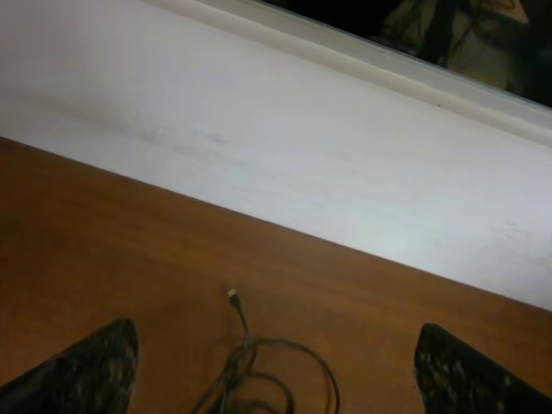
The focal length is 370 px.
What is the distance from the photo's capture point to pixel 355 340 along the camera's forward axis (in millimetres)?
663

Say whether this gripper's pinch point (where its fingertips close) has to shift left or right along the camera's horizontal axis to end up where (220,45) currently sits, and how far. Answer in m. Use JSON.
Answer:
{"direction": "left", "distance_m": 0.076}

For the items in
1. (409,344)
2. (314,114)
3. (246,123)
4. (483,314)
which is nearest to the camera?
(314,114)

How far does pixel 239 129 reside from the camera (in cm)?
60.3

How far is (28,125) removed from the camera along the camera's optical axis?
69.8 cm

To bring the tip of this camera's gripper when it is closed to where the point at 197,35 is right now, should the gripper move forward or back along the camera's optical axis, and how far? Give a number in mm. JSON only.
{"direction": "forward", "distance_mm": 400}

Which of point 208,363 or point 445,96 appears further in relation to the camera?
point 208,363

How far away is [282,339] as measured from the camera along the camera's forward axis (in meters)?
0.631

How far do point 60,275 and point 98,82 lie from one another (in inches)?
12.35

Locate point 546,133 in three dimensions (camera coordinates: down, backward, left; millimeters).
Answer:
(-102, -510, -380)

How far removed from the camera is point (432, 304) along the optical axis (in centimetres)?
75.2

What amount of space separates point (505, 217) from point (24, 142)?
2.976 feet

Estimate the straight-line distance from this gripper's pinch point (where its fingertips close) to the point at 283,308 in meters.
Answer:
0.589

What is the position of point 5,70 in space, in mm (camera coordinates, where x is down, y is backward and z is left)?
(-221, -609, 438)

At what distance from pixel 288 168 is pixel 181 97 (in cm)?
20.9

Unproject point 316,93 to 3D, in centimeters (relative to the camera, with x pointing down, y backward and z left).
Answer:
(-16.0, -52.5, -5.8)

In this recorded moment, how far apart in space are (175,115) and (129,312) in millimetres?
323

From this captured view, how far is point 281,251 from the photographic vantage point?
2.423 feet

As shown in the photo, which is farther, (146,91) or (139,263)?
(139,263)

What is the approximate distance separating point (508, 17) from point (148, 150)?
609mm

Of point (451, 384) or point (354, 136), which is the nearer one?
point (451, 384)

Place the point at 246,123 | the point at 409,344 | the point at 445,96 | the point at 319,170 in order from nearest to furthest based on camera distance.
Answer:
the point at 445,96 < the point at 246,123 < the point at 319,170 < the point at 409,344

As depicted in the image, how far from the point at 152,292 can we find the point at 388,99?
1.565ft

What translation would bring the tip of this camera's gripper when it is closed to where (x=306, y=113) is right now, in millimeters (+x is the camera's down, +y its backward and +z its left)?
(-173, -459, -44)

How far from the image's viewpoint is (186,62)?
530 millimetres

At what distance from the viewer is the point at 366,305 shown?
0.713 m

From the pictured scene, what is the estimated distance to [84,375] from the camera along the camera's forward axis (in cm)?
6.8
